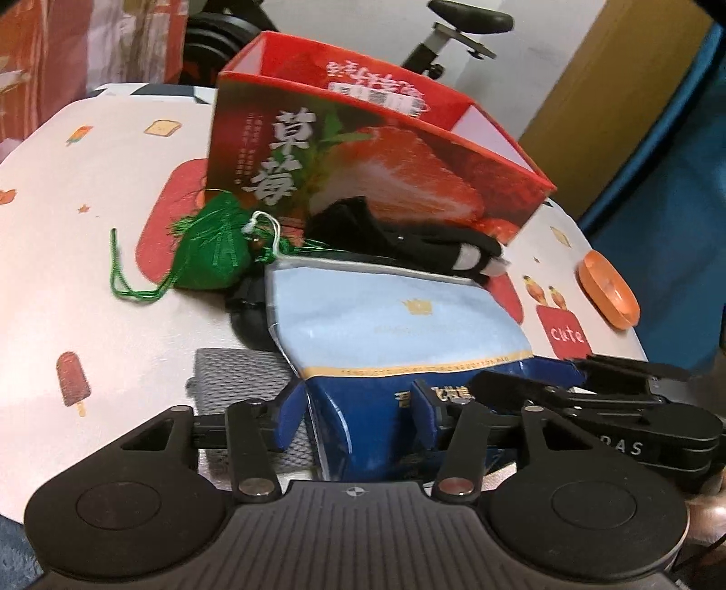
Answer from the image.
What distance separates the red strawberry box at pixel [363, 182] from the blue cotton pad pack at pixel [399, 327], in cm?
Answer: 13.4 cm
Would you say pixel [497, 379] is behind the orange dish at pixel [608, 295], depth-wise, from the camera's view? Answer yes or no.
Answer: no
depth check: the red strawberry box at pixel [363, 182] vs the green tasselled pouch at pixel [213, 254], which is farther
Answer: the red strawberry box
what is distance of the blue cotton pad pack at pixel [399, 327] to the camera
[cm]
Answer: 19.2 cm
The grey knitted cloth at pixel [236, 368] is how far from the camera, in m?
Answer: 0.174 m
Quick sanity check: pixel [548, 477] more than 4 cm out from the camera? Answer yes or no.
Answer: yes
